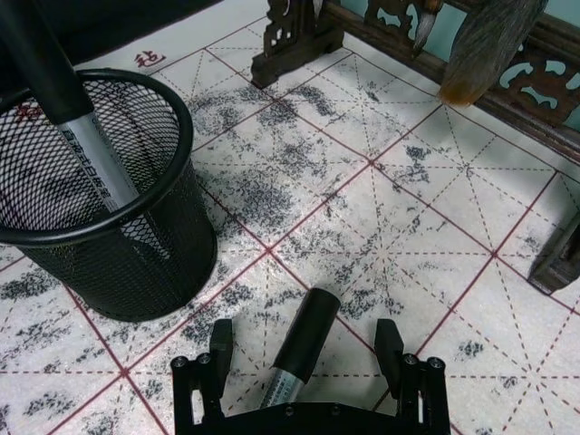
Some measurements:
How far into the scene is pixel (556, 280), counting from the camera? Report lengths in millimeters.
198 millimeters.
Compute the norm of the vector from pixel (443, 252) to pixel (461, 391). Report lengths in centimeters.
7.9 centimeters.
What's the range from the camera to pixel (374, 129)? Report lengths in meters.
0.277 meters.
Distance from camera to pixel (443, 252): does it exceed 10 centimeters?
Yes.
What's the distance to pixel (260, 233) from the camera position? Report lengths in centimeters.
22.5 centimeters.
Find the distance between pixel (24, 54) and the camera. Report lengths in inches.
5.1 inches.
